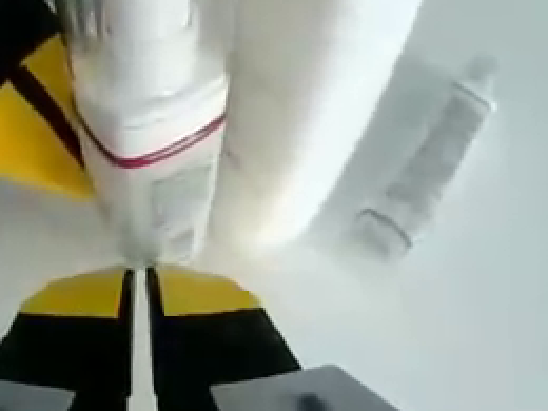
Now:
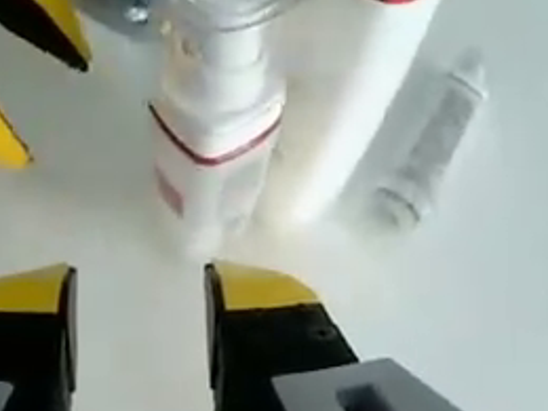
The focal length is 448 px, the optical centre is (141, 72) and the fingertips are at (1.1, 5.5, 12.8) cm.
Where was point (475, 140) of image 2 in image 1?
[479, 156]
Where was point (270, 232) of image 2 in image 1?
[236, 257]
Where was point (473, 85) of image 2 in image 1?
[480, 95]
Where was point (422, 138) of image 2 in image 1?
[419, 153]
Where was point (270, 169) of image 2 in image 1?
[223, 178]
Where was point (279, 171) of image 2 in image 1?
[238, 183]
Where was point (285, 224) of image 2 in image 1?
[253, 247]
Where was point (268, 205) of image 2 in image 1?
[229, 224]
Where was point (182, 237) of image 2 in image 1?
[113, 253]
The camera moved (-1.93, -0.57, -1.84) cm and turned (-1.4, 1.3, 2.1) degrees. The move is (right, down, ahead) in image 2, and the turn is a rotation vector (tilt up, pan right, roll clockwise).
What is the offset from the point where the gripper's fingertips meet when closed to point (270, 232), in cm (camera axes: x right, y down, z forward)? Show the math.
Match in image 1: (236, 257)
Lens distortion: too large to triangulate
Depth by eye ≈ 17.1 cm
Right of the camera ≈ 5.4 cm
Down from the camera ≈ 6.6 cm
From the fingertips = (right, down, depth) − fingertips = (5.4, 6.6, 17.1) − (1.1, 5.5, 12.8) = (4.3, 1.1, 4.3) cm
If I closed now, would that point be between the fingertips? no
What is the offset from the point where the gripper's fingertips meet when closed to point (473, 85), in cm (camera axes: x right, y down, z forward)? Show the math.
Match in image 1: (480, 95)
Lens distortion: large, but it has little effect on this depth
Without the rotation = (480, 95) rotated by (1.4, -1.3, -2.1) degrees = (464, 72)
Shift in y = 72 − 85 = -13 px
Pixels from centre = 72 − 72 = 0 px
Depth = (focal length × move down − pixels from centre × move ahead) / shift = (448 × (-0.57) − 0 × (-1.84)) / (-13) = (-255.36 − 0) / (-13) = -255.36 / (-13) = 19.6 cm
Right of the camera ≈ 18.2 cm
Down from the camera ≈ 0.7 cm
From the fingertips = (right, down, depth) − fingertips = (18.2, 0.7, 19.6) − (1.1, 5.5, 12.8) = (17.1, -4.8, 6.8) cm
If I closed now, would that point be between the fingertips? no
